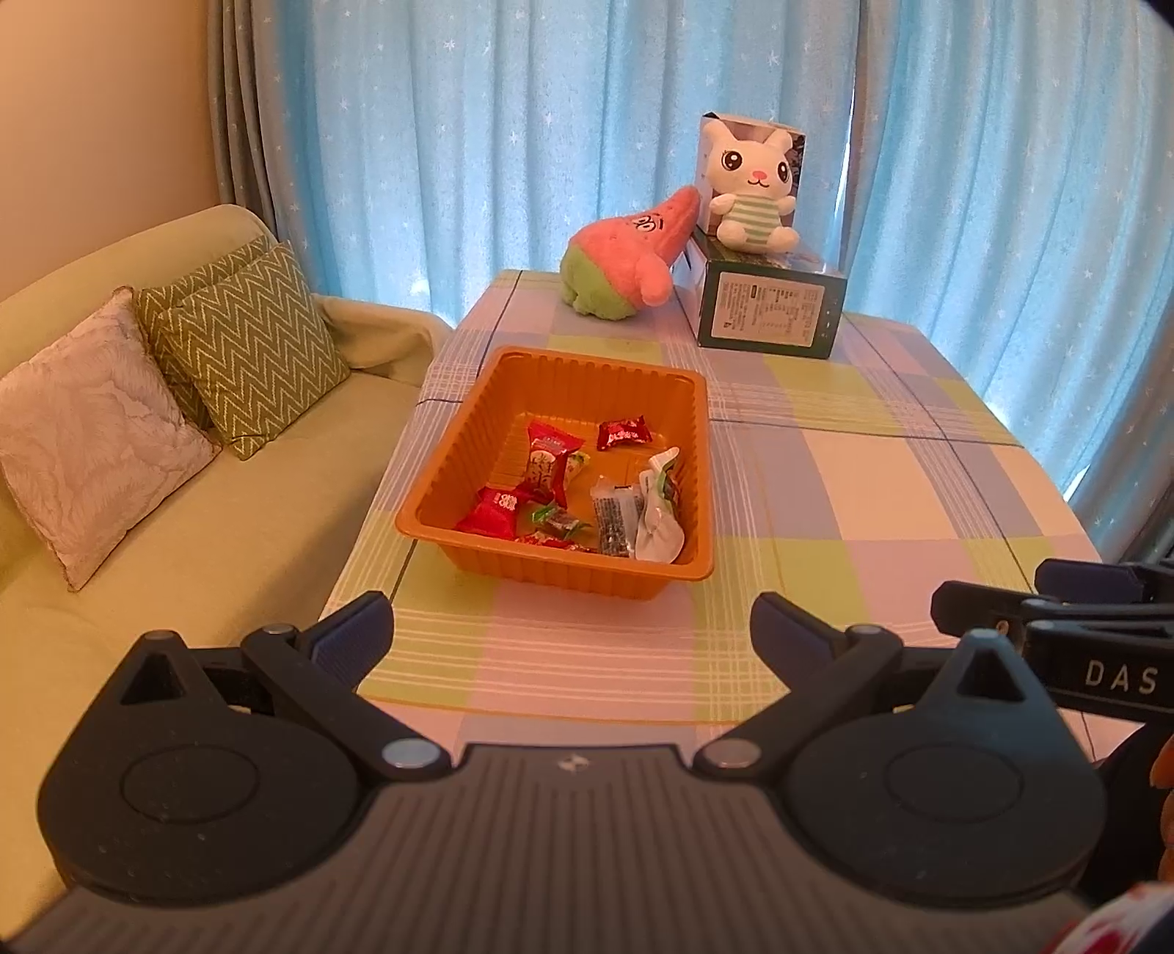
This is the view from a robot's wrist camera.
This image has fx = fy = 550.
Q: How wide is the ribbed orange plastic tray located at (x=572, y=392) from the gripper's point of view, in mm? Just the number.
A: 215
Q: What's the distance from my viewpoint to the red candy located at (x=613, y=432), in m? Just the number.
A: 0.540
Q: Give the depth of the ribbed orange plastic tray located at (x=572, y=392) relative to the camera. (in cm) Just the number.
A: 56.0
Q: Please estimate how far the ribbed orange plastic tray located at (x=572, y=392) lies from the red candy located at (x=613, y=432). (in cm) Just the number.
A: 6.2
